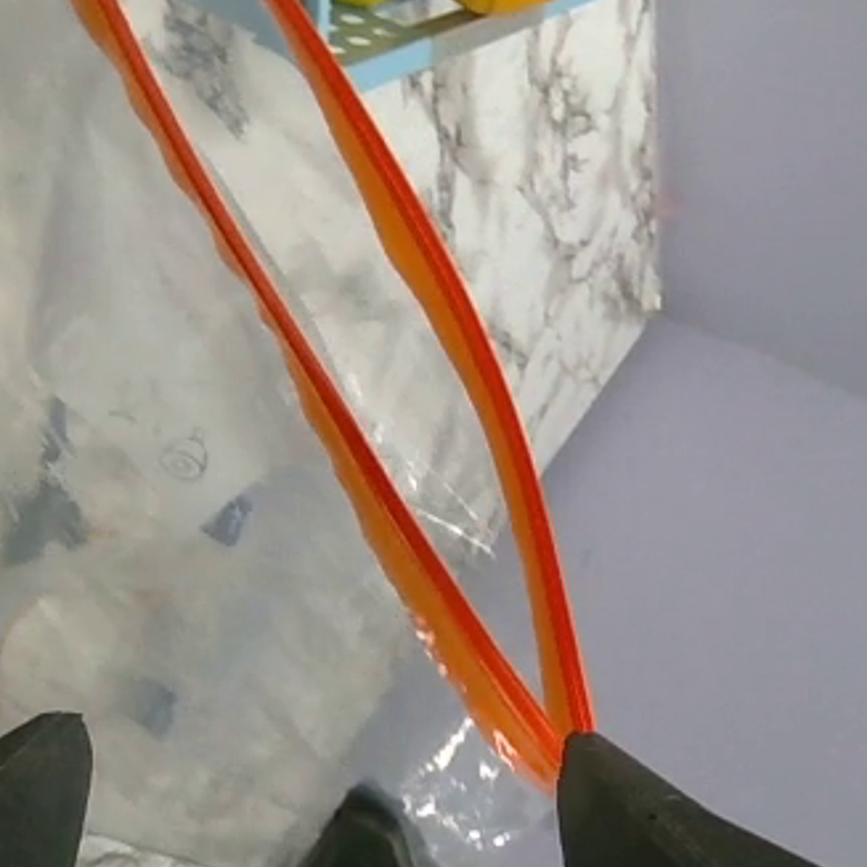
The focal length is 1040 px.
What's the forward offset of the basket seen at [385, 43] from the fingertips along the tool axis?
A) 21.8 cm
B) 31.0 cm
B
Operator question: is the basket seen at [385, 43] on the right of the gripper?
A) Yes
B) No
A
